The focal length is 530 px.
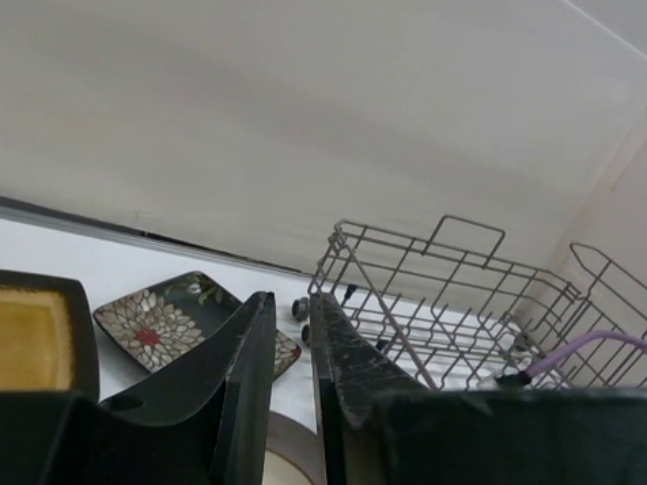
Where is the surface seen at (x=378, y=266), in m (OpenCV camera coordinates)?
(0.093, 0.042, 0.909)

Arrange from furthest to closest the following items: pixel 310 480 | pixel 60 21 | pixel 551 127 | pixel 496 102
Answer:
pixel 551 127, pixel 496 102, pixel 60 21, pixel 310 480

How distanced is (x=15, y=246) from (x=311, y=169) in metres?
0.42

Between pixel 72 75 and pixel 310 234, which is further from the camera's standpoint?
pixel 310 234

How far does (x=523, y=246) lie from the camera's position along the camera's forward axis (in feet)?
3.47

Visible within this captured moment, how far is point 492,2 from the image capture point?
2.498 ft

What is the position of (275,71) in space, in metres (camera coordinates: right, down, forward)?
(-0.066, -0.234, 0.726)

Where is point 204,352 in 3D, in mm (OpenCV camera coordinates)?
(-22, 20, 98)

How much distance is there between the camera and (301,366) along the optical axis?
2.270 ft

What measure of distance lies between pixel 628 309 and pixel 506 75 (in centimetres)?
46.5

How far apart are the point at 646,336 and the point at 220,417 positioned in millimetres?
967

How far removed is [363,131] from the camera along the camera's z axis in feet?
2.68

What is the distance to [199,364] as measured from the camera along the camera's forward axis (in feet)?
0.30

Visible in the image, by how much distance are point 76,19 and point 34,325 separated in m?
0.36

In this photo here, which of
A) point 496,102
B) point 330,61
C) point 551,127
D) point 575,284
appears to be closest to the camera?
point 330,61

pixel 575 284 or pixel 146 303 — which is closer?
pixel 146 303

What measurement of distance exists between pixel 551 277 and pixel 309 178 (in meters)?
0.58

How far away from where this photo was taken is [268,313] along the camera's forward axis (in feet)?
0.47

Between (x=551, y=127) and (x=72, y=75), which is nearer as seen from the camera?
(x=72, y=75)

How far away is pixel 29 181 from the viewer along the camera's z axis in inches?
27.95

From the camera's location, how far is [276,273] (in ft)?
2.83

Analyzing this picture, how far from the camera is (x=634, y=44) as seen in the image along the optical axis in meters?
0.88

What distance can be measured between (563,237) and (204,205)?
71.8cm
